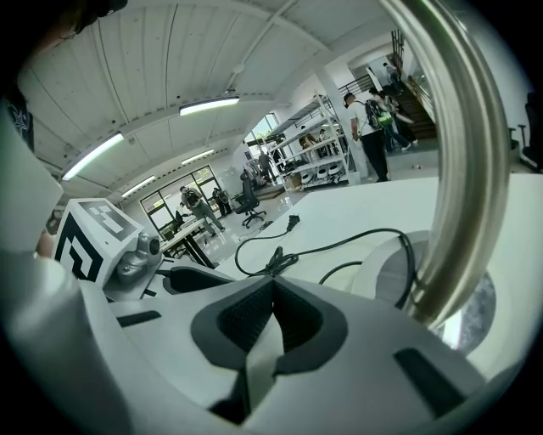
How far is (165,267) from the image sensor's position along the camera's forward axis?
0.113m

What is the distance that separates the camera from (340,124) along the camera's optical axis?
7.048ft

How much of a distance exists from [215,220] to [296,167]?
272.6 centimetres

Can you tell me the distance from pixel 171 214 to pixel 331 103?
5.901 m

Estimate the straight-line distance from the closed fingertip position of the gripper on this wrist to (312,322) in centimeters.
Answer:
5.8

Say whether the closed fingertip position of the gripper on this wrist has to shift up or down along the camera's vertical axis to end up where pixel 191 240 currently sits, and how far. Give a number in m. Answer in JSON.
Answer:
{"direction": "down", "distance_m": 0.319}

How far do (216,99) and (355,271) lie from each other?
2.883 metres

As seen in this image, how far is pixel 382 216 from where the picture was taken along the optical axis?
0.184 metres

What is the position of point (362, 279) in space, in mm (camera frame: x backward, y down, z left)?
(-102, 64, -88)

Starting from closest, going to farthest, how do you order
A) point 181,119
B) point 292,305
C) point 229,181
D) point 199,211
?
point 292,305
point 181,119
point 199,211
point 229,181

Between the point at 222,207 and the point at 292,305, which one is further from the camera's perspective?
the point at 222,207

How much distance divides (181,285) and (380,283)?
205 mm

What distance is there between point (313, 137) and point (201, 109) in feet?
8.321

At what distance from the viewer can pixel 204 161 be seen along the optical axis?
4572mm

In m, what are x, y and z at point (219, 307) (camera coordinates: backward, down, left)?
(-0.056, 0.049, 0.028)

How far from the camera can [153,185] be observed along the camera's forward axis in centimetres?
382.6

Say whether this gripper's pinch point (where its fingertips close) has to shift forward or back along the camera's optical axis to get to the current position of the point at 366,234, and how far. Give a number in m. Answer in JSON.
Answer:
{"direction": "forward", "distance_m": 0.060}

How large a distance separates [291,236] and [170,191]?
5.622 m

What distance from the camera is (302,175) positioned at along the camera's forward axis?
3384 millimetres

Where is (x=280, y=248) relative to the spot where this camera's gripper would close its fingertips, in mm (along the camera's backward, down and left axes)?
(-101, 4, -20)

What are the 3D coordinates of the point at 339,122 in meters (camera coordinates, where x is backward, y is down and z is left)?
(-2.135, -1.873, -1.384)

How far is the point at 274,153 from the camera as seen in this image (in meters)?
3.687

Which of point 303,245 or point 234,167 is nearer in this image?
point 303,245

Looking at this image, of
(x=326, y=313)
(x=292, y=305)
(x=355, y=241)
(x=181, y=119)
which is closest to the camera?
(x=326, y=313)

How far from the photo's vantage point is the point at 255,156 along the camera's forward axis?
195.37 inches

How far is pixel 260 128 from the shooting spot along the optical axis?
14.874 ft

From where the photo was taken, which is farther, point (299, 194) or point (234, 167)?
point (234, 167)
